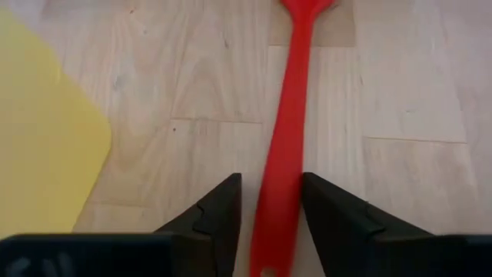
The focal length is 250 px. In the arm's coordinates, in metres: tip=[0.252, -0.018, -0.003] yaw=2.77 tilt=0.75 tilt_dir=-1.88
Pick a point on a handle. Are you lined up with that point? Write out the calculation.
Handle: pixel (288, 138)
Where the gripper would land if it went straight down: (271, 183)
Gap right in the picture ≈ 0.009 m
Gap up in the picture ≈ 0.019 m
Picture right, in the arm's axes = (cos(yaw), sin(yaw)) = (cos(2.77), sin(2.77)) = (-0.932, 0.363)
Picture up, in the arm's axes = (-sin(yaw), cos(yaw)) = (-0.363, -0.932)
Move = gap right * picture right + gap up * picture up = 0.009 * (-0.932, 0.363) + 0.019 * (-0.363, -0.932) = (-0.015, -0.014) m
New position = tip + move = (0.252, -0.018) + (-0.015, -0.014) = (0.237, -0.032) m
Distance to move = sqrt((-0.015)^2 + (-0.014)^2) = 0.021 m
Lined up (within 0.02 m)? 0.021 >= 0.02, so no
